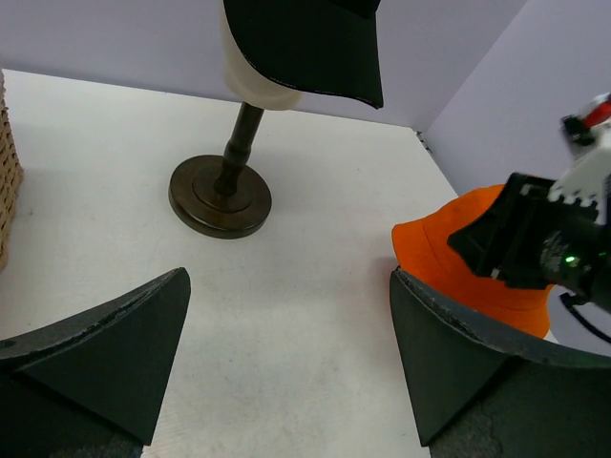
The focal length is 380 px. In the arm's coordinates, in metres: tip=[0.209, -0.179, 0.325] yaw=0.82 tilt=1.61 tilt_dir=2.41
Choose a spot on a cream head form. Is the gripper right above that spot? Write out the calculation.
Cream head form: at (250, 88)
Going straight down, the gripper lands at: (175, 444)
Offset right in the image: about -0.029 m, ignoring height (the point only appears right of the landing spot because of the viewpoint)
Offset up in the image: about 0.223 m
Image right, in the arm's axes = (cos(yaw), sin(yaw)) = (cos(0.82), sin(0.82)) = (0.682, 0.731)
Image up, in the arm's axes = (-sin(yaw), cos(yaw)) = (-0.731, 0.682)
Move = offset right * image right + offset up * image up = -0.029 * (0.682, 0.731) + 0.223 * (-0.731, 0.682) = (-0.183, 0.131) m
Goal = tip + move = (0.209, -0.179) + (-0.183, 0.131) = (0.026, -0.048) m
Distance to move = sqrt((-0.183)^2 + 0.131^2) = 0.225 m
Lined up (within 0.02 m)? 0.225 >= 0.02, so no
